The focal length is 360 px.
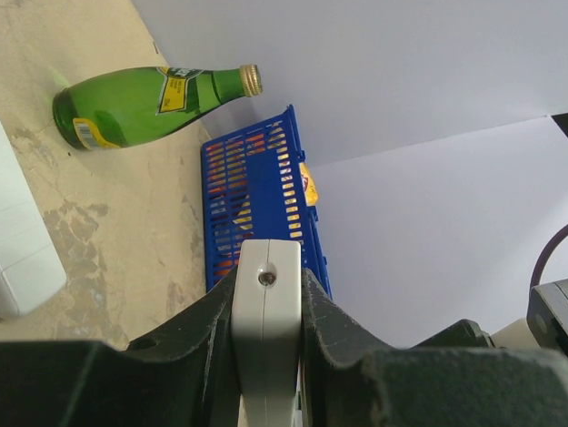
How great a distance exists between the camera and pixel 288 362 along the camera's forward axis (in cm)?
11.1

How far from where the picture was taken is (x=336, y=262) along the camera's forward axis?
0.879 metres

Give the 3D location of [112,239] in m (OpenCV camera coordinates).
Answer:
(-0.179, 0.027, 0.370)

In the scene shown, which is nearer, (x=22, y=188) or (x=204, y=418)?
(x=204, y=418)

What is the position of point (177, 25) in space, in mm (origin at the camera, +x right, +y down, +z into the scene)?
(-177, -313, 590)

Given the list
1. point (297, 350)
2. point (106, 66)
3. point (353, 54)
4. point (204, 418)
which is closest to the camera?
point (204, 418)

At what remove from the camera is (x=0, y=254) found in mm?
221

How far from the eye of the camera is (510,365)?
0.031 m

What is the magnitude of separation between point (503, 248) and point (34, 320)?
90.1 centimetres

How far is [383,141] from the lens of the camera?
37.84 inches

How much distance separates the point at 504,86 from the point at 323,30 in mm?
497

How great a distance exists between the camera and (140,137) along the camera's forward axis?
1.098 ft

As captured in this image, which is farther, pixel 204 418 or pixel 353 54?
pixel 353 54

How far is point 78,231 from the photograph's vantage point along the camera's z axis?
0.321m

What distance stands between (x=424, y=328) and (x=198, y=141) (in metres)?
0.639

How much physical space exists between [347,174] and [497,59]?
1.427ft

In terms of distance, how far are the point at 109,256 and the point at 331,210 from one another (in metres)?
0.663

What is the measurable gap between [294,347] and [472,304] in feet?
2.652

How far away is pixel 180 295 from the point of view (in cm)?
50.8

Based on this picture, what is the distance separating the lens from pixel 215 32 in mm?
611

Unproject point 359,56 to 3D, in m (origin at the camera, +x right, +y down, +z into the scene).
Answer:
(0.150, -0.310, 0.698)

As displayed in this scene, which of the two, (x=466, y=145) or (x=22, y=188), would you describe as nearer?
(x=22, y=188)

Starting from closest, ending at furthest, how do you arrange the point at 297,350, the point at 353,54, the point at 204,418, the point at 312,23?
1. the point at 204,418
2. the point at 297,350
3. the point at 312,23
4. the point at 353,54
